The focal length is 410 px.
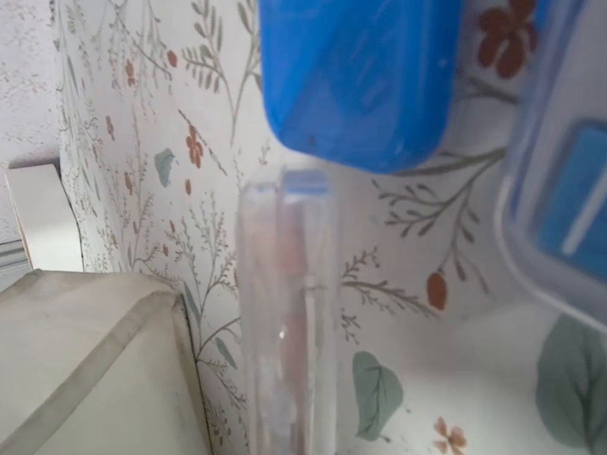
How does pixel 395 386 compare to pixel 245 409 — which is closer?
pixel 395 386

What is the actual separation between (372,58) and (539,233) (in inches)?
1.58

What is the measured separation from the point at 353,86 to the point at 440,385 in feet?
0.23

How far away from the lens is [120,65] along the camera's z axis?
24.7 cm

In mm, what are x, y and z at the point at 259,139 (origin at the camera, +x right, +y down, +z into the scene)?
(-15, -28, 145)

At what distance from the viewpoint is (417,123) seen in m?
0.08

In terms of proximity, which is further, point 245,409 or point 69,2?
point 69,2

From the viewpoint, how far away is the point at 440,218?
3.67 inches

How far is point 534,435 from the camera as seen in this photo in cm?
8.5

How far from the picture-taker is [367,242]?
11.3 centimetres

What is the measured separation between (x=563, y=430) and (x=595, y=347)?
0.75 inches

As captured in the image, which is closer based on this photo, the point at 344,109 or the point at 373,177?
the point at 344,109

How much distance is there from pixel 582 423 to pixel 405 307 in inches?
1.67

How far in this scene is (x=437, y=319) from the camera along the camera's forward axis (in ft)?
0.33

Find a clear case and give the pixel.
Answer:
(286, 329)

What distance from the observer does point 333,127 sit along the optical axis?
8.9 cm

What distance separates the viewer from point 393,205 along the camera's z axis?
103 millimetres

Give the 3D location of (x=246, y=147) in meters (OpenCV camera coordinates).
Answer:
(-0.021, -0.027, 0.153)
